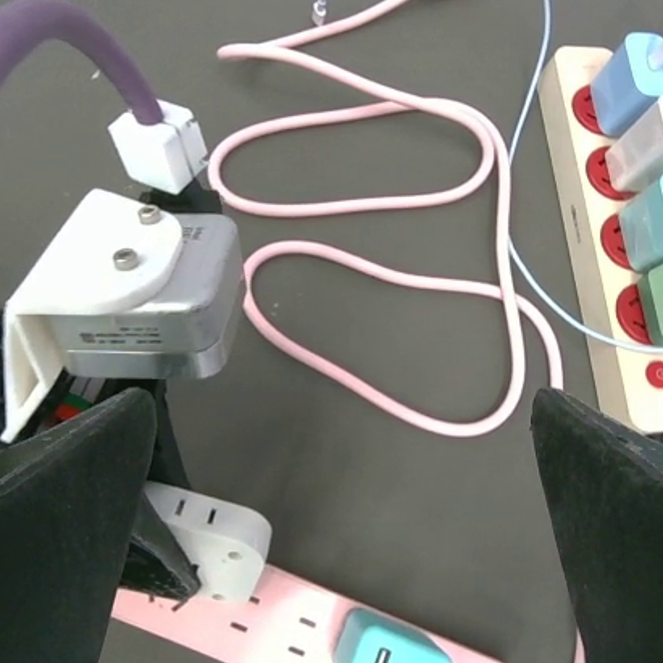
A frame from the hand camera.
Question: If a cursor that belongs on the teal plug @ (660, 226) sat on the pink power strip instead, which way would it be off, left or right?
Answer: left

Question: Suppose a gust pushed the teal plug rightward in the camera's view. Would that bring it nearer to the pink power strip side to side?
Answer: no

